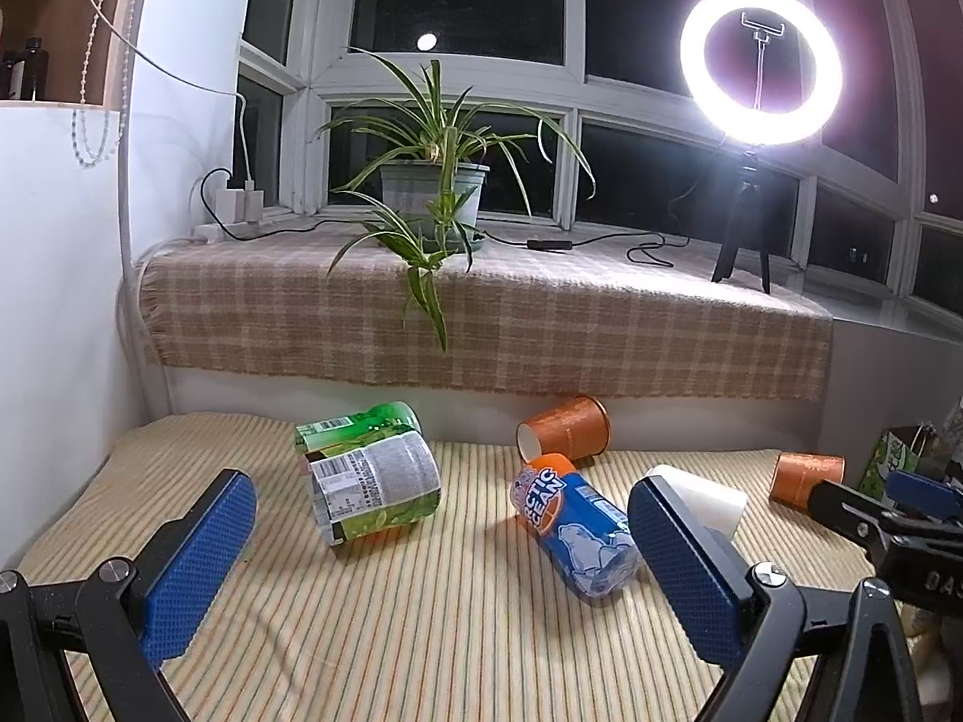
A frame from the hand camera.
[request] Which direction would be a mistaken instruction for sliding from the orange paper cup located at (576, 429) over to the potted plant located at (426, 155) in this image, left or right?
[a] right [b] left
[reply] a
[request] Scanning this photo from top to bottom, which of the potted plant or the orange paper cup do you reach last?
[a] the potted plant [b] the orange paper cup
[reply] b
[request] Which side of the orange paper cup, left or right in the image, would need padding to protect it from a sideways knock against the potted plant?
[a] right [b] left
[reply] b
